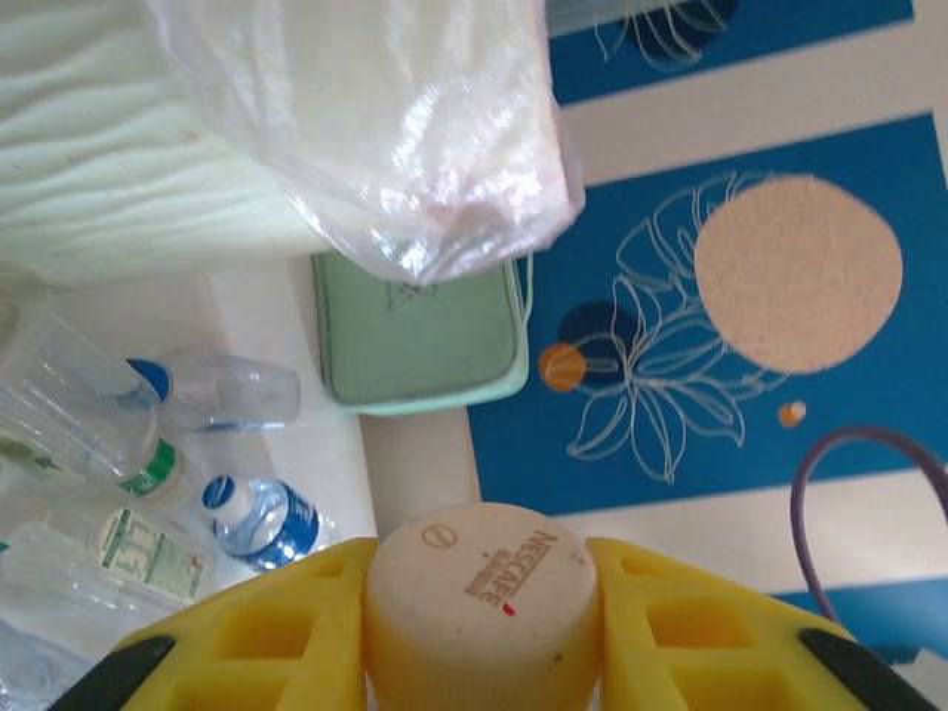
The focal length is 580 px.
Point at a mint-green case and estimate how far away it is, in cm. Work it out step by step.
Location: (403, 348)
Opposite edges: (320, 334), (525, 334)
Size in pixels = 525 - 320 = 205 px
True size ~ 23.2 cm
Distance = focal length * true size / size in pixels = 580 * 23.2 / 205 = 65.6 cm
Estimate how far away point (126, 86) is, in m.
0.172
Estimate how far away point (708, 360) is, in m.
0.722
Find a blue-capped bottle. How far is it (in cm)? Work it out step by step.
Location: (268, 526)
Opposite edges: (217, 535), (302, 499)
Size in pixels = sqrt((302 - 217)**2 + (535 - 499)**2) = 92 px
True size ~ 6.4 cm
Distance = focal length * true size / size in pixels = 580 * 6.4 / 92 = 40.3 cm
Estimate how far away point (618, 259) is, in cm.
74.7
